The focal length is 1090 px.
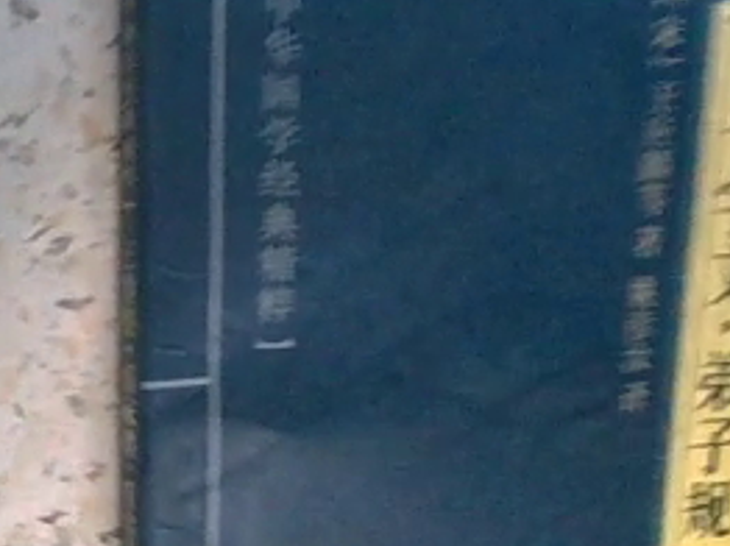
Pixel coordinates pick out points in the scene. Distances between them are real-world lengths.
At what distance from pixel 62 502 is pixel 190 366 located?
0.080ft

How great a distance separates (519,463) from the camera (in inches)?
6.18

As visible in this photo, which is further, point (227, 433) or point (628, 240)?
point (628, 240)

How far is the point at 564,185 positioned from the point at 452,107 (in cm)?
2.1

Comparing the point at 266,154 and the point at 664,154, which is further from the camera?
the point at 664,154

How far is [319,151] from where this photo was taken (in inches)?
5.36

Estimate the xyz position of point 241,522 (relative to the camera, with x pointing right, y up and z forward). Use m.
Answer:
(-0.016, -0.032, 0.136)

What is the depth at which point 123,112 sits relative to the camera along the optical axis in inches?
5.16

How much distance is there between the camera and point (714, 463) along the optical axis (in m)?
0.175

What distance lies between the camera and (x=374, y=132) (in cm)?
14.0

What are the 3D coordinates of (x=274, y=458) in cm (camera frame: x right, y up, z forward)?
(-1.2, -2.4, 13.8)

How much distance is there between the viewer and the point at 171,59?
0.413ft

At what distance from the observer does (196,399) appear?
132mm

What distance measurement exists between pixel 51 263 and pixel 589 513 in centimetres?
8.8

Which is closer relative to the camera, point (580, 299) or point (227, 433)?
point (227, 433)

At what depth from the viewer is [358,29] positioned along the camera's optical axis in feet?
0.451

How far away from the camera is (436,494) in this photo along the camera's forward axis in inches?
5.92

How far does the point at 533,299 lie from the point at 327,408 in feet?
0.114

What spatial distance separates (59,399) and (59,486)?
1.1 centimetres

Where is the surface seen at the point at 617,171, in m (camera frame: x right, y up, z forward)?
(0.036, 0.014, 0.159)
